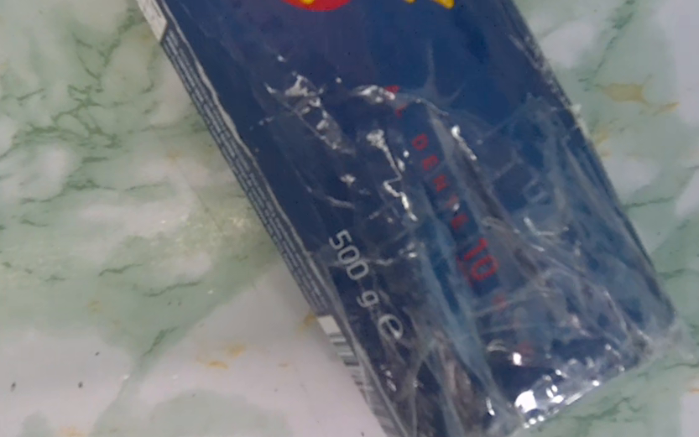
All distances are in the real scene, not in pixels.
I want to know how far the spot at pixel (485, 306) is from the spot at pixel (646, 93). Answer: 8.6 cm
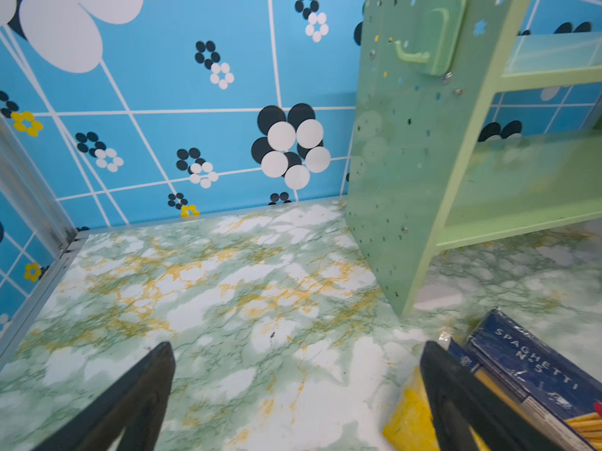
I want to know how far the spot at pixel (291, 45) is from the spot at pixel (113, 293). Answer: 45.6 cm
